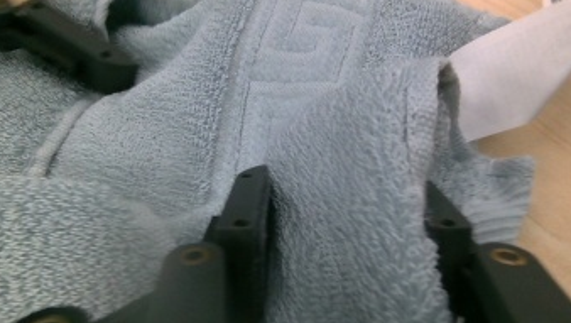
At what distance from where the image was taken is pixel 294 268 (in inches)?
3.48

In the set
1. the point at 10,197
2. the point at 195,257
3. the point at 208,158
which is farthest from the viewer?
the point at 208,158

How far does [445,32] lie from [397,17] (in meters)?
0.022

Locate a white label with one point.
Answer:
(529, 65)

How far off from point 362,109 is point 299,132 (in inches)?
1.08

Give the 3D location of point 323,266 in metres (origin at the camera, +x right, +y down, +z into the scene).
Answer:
(0.009, 0.024, 0.084)

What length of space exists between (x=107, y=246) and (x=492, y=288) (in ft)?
0.345

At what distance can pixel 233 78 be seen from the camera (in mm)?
175

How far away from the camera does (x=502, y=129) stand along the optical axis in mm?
131

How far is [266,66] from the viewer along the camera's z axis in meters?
0.178

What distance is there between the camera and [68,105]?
0.184 meters

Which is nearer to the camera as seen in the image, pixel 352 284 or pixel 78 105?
pixel 352 284

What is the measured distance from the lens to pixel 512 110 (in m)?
0.129

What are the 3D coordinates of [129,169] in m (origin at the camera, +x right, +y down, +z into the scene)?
(-0.069, 0.004, 0.164)

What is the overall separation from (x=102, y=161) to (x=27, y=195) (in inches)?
1.94

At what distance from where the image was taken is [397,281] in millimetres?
71

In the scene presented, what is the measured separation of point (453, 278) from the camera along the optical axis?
0.077 meters

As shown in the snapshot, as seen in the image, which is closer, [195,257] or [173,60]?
[195,257]
